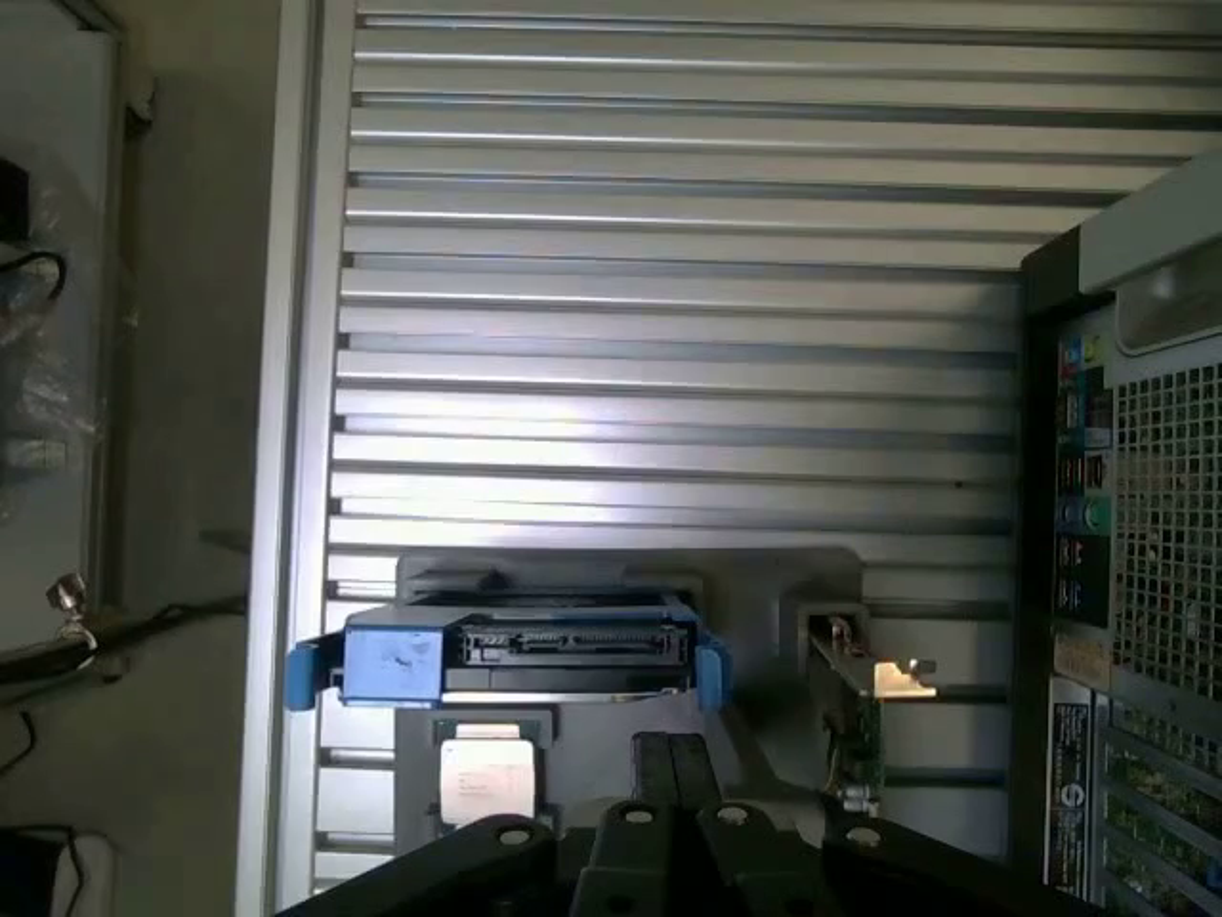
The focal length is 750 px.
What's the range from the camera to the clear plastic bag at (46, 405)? The clear plastic bag at (46, 405) sits 43.8 in from the camera.
